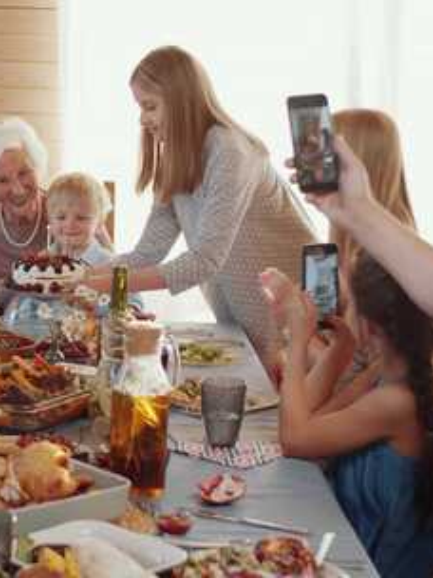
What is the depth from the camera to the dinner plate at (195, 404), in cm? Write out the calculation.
Opposite edges: (172, 405), (277, 405)
Real span across the view: about 19.2 cm
Span in the image = 277 - 172 = 105 px
Focal length: about 1200 px
Distance = focal length * real span / span in the image = 1200 * 19.2 / 105 = 219.4 cm
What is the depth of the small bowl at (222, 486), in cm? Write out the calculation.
Opposite edges: (198, 489), (245, 489)
Real span across the view: about 6.6 cm
Span in the image = 245 - 198 = 47 px
Distance = focal length * real span / span in the image = 1200 * 6.6 / 47 = 168.5 cm
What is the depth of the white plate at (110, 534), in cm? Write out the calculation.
Opposite edges: (46, 528), (185, 561)
Real span across the view: about 16.8 cm
Span in the image = sqrt((185 - 46)^2 + (561 - 528)^2) = 143 px
Distance = focal length * real span / span in the image = 1200 * 16.8 / 143 = 141.0 cm
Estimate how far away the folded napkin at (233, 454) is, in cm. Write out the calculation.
Opposite edges: (169, 450), (281, 455)
Real span across the view: about 17.7 cm
Span in the image = sqrt((281 - 169)^2 + (455 - 450)^2) = 112 px
Distance = focal length * real span / span in the image = 1200 * 17.7 / 112 = 189.6 cm
